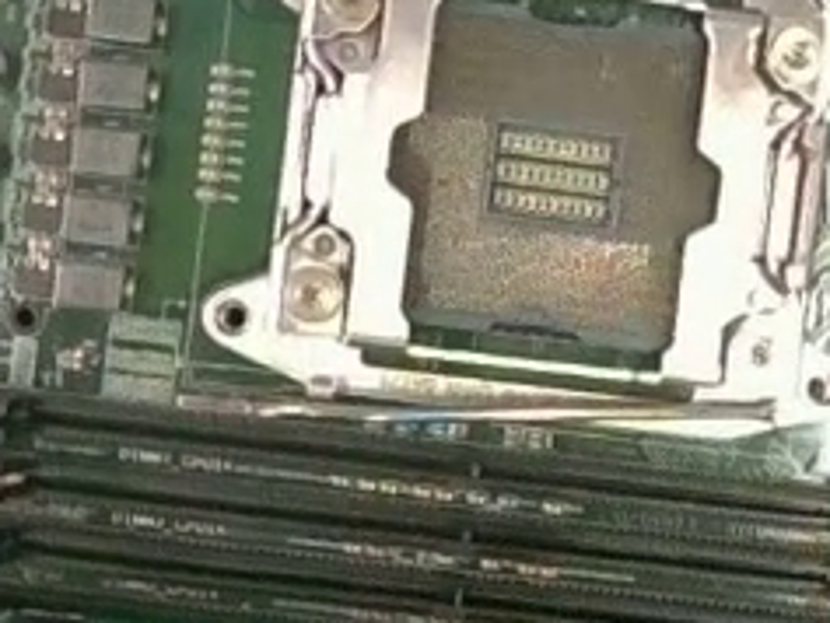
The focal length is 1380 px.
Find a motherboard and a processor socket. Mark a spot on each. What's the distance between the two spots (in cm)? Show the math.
Motherboard: pixel (372, 183), depth ≈ 21.1 cm
Processor socket: pixel (562, 138), depth ≈ 21.8 cm
Offset in the image plane ≈ 3.0 cm
Depth offset = 21.8 − 21.1 = 0.7 cm
Total distance = √(offset in the image plane² + depth offset²) = √(3.0² + 0.7²) = 3.1 cm
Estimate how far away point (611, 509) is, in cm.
22.0
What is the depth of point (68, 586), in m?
0.215
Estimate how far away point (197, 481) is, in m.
0.217
